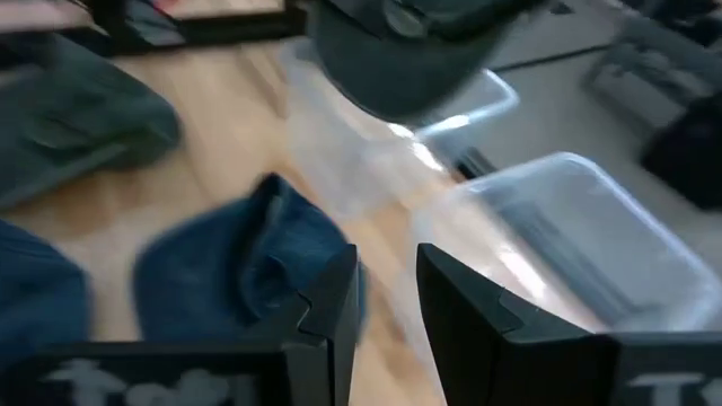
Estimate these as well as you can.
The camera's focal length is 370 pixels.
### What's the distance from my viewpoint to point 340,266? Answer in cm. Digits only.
8.8

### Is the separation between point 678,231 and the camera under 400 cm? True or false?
true

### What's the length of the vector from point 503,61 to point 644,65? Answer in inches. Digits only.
41.9

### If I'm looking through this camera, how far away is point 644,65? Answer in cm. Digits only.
280.4

